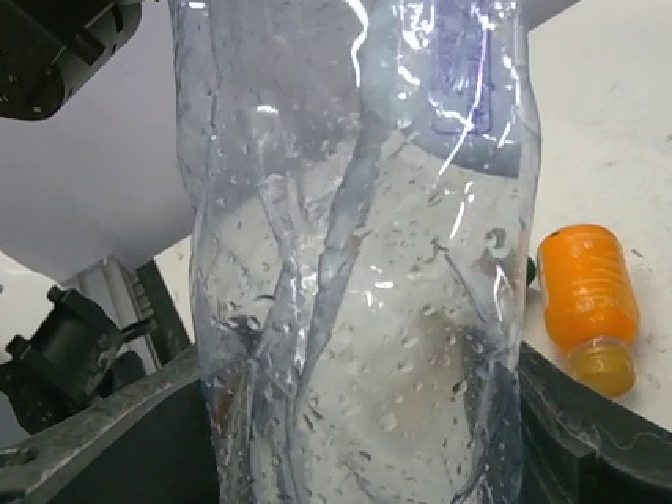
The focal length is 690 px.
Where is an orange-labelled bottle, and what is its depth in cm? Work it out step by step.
Position in the image: (592, 315)
Opposite edges: (544, 317), (637, 306)
Size in the image = √((637 - 544)² + (317 - 306)²) = 94 px
Actual size ≈ 6.2 cm
Depth = focal length · actual size / size in the image = 690 · 6.2 / 94 = 45.5 cm
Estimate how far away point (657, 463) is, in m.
0.072
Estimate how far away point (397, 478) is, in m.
0.082
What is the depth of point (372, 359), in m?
0.081
